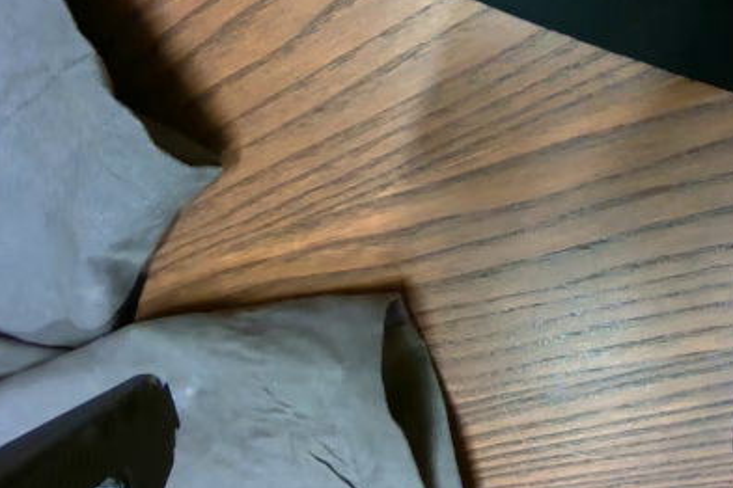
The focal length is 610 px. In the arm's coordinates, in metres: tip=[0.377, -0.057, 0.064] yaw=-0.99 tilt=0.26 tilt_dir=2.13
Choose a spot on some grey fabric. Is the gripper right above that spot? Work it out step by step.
Grey fabric: pixel (293, 451)
Where the gripper would land: (527, 213)
Error right in the image: about -0.073 m
Error up in the image: about -0.097 m
Image right, in the arm's axes = (cos(yaw), sin(yaw)) = (cos(-0.99), sin(-0.99)) = (0.549, -0.836)
Image up, in the arm's axes = (-sin(yaw), cos(yaw)) = (0.836, 0.549)
Move = error right * image right + error up * image up = -0.073 * (0.549, -0.836) + (-0.097) * (0.836, 0.549) = (-0.121, 0.008) m
New position = tip + move = (0.377, -0.057) + (-0.121, 0.008) = (0.256, -0.049) m
Distance to move = sqrt((-0.121)^2 + 0.008^2) = 0.121 m
Lined up (within 0.02 m)? 0.121 >= 0.02, so no
